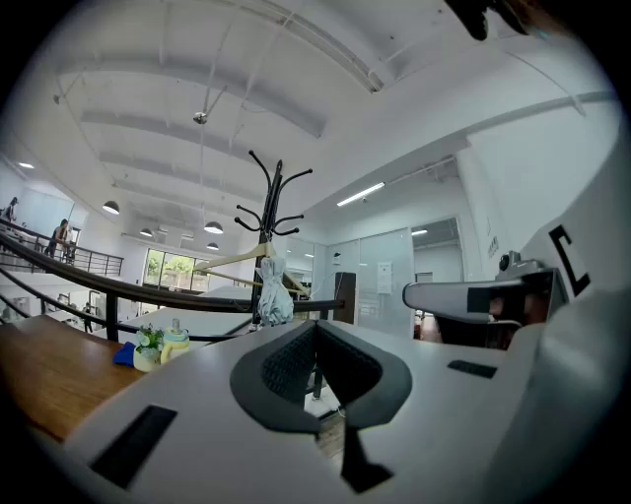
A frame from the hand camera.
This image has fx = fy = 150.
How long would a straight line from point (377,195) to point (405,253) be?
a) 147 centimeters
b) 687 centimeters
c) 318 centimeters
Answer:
a
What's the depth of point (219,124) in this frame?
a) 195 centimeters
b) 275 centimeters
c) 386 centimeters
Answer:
a
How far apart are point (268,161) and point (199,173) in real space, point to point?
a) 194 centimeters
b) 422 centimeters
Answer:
a
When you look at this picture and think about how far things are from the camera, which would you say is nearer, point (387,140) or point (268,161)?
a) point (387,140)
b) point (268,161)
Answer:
a
